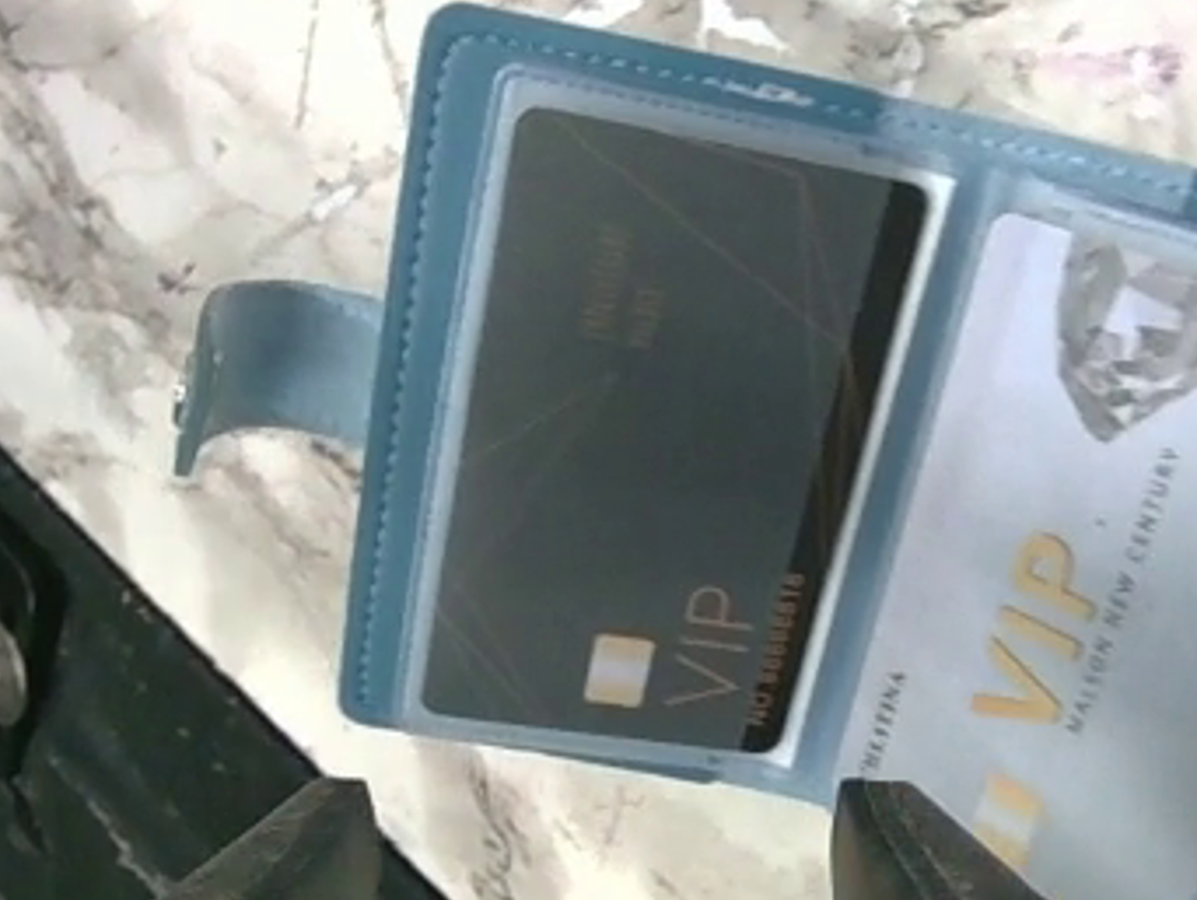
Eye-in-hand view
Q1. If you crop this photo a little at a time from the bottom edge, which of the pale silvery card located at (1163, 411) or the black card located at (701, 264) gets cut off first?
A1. The pale silvery card.

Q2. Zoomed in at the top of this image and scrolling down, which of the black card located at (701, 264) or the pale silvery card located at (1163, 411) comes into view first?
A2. The black card.

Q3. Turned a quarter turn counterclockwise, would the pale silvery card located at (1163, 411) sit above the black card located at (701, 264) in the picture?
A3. Yes.

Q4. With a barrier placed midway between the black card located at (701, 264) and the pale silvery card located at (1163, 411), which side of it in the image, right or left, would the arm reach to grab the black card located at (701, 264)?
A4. Left.

